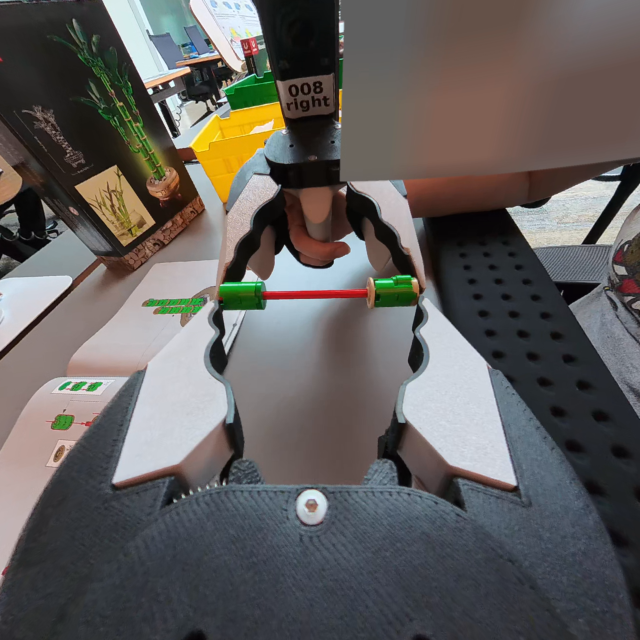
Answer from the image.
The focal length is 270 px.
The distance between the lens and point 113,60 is 33.8cm.
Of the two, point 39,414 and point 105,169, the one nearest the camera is point 39,414.
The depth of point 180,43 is 497.7cm.
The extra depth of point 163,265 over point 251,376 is 14.8cm.
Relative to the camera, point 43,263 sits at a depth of 46.0cm.
